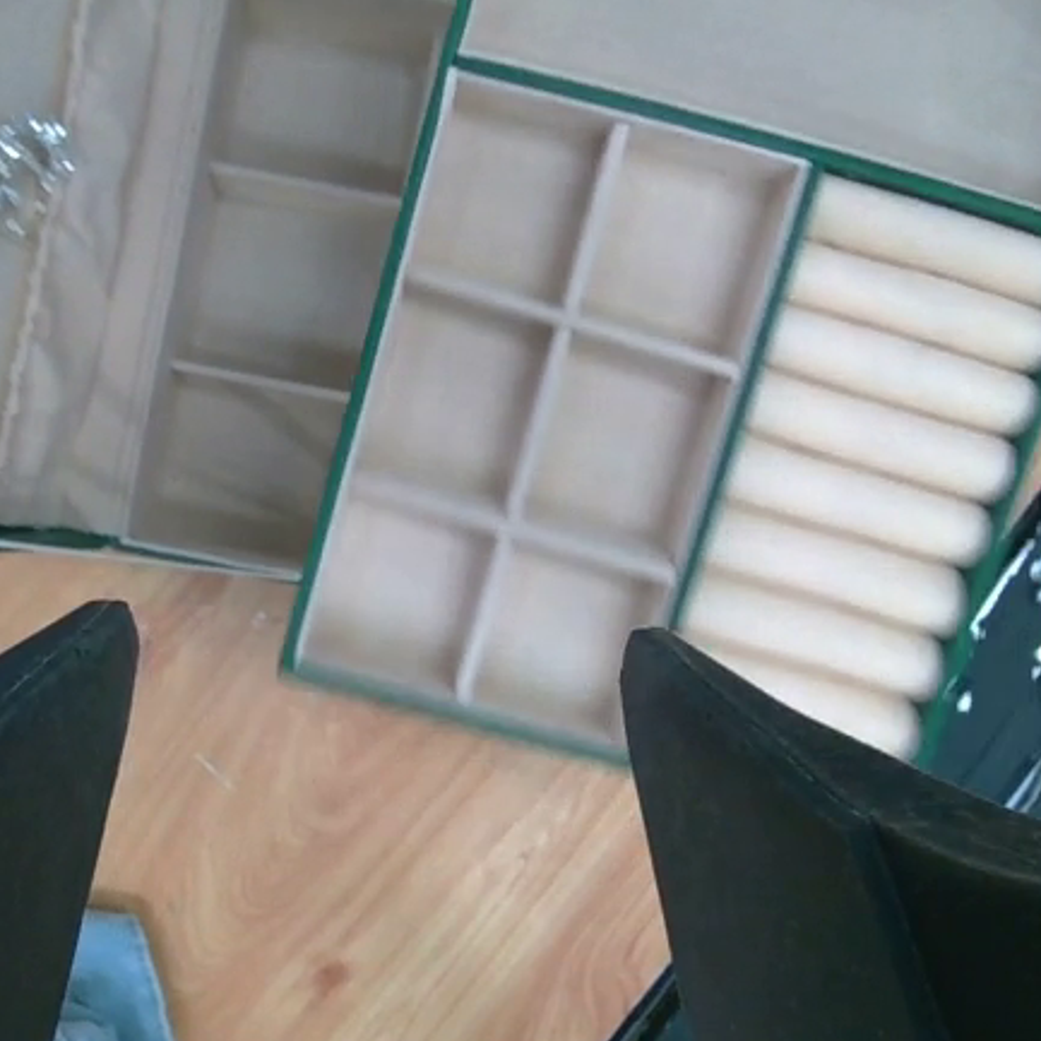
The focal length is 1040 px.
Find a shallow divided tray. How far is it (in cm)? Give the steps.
Location: (597, 219)
Opposite edges: (463, 711), (630, 116)
Apparent size = sqrt((630 - 463)^2 + (711 - 116)^2) = 618 px
True size: about 14.5 cm
Distance = focal length * true size / apparent size = 1040 * 14.5 / 618 = 24.4 cm
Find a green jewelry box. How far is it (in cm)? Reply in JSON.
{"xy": [433, 263], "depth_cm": 24.9}
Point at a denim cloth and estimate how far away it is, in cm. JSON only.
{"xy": [116, 1013], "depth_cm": 43.1}
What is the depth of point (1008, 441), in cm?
23.8
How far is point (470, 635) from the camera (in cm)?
25.3
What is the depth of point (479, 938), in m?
0.457
